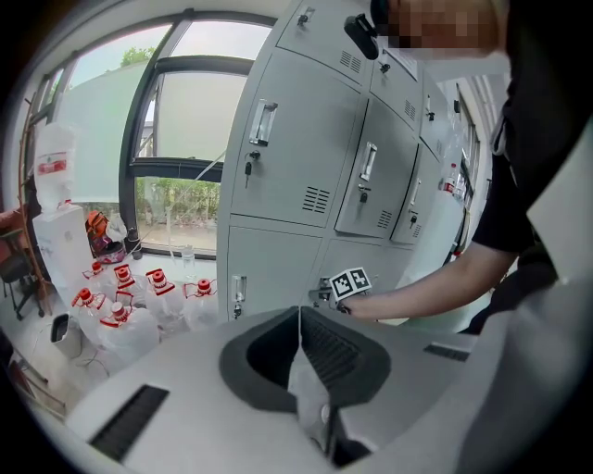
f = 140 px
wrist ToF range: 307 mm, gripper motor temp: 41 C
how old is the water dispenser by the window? The photo doesn't show how old the water dispenser is.
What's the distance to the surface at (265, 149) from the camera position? 28.9cm
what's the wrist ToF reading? 307 mm
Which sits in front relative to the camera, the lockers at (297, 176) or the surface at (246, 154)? the surface at (246, 154)
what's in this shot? A fisheye view over a gripper of a person in a dark top reaching toward grey metal lockers, with big clear plastic bottles and a water dispenser by the windows on the left.
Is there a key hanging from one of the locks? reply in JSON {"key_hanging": true}
